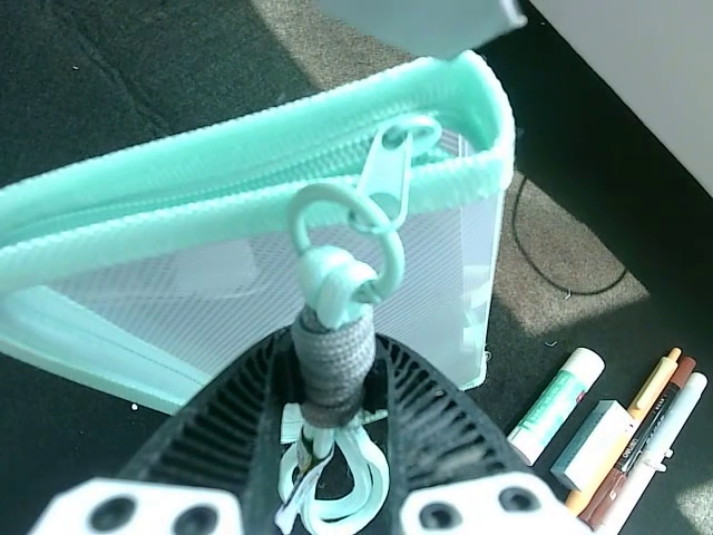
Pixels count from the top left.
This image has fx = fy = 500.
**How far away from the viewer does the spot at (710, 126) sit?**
330 mm.

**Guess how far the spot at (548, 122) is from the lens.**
Approximately 406 mm.

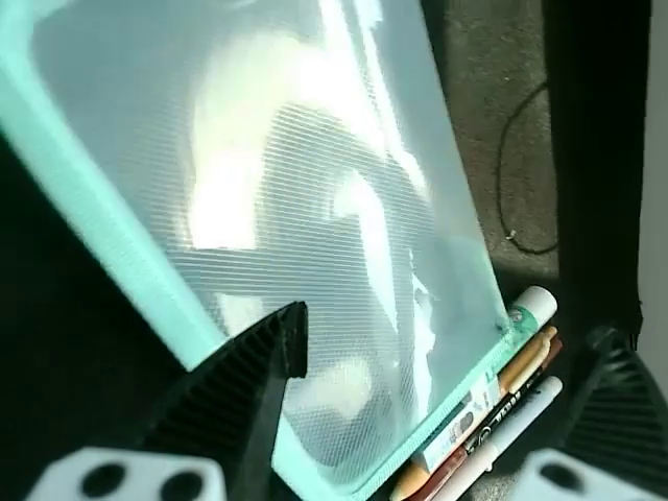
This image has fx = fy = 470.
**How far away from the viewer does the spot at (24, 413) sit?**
142 mm.

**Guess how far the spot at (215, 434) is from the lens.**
Approximately 87 mm.

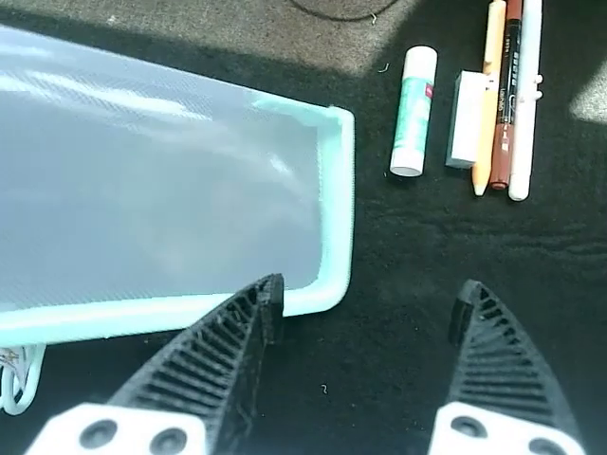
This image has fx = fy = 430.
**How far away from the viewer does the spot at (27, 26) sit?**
344 mm.

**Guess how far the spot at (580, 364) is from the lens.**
Approximately 261 mm.

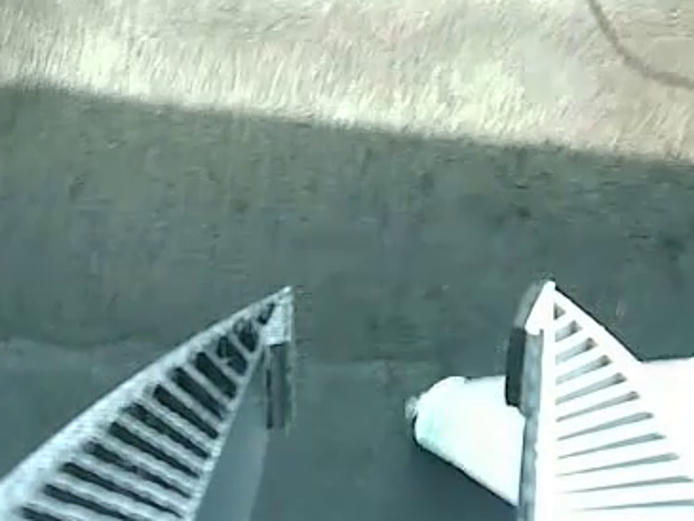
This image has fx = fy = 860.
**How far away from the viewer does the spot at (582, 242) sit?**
342 mm.

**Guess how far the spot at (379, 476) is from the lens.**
Approximately 327 mm.

